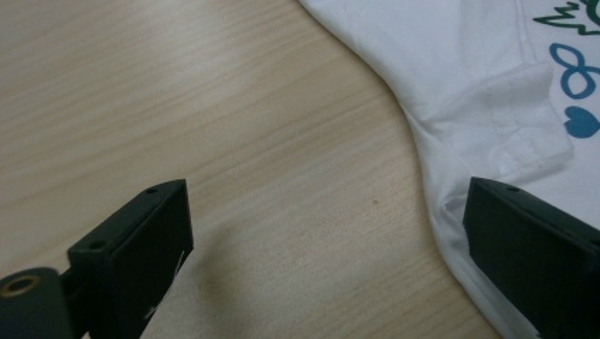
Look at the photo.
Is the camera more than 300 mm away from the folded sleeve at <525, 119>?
No
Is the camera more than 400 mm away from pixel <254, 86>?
No
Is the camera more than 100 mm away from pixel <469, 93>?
Yes
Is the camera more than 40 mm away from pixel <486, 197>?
Yes
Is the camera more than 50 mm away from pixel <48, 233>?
Yes
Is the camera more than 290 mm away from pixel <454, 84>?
No
